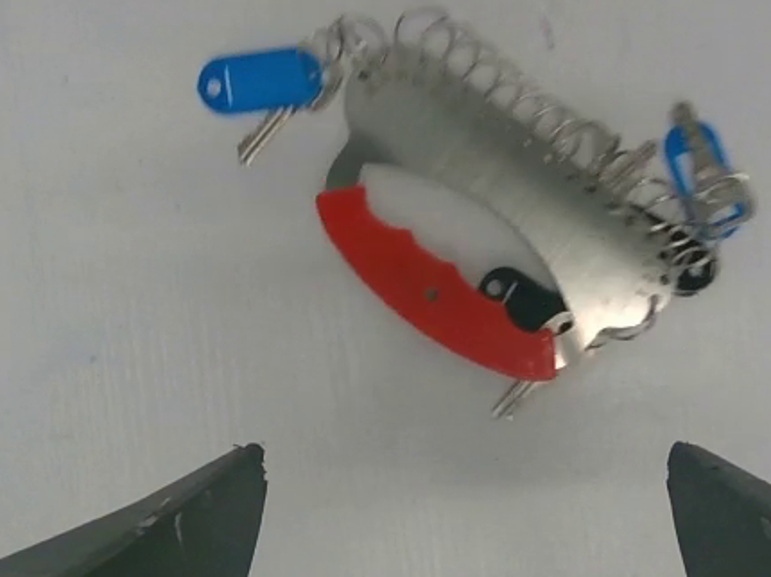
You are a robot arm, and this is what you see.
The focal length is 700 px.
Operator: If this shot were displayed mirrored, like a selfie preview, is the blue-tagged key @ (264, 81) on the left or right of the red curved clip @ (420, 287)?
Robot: Right.
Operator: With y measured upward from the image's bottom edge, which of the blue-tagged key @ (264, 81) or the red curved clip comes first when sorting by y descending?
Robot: The blue-tagged key.
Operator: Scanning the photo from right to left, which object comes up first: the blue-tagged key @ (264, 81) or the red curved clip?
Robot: The red curved clip.
